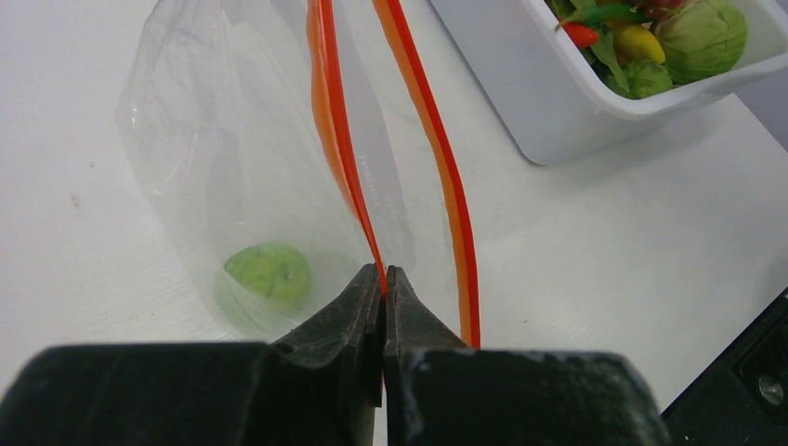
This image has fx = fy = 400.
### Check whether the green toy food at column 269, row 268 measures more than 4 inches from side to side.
no

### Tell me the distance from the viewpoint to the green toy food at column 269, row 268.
13.6 inches

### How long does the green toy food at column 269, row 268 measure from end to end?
2.8 inches

